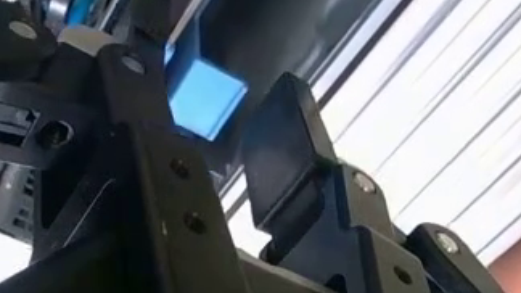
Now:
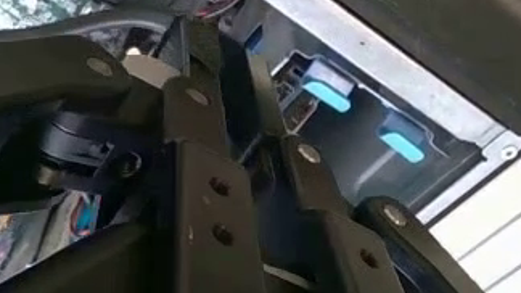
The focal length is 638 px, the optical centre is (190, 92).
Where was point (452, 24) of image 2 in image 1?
out of view
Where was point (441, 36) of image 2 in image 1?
out of view
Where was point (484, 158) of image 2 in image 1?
out of view
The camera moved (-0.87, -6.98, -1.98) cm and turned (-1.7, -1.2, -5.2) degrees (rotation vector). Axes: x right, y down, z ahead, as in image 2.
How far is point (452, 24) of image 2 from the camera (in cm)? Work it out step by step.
Same point in image 1: out of view, so can't triangulate
Estimated depth ≈ 17.2 cm
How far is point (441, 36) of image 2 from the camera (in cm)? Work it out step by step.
Same point in image 1: out of view, so can't triangulate
Estimated depth ≈ 17.4 cm
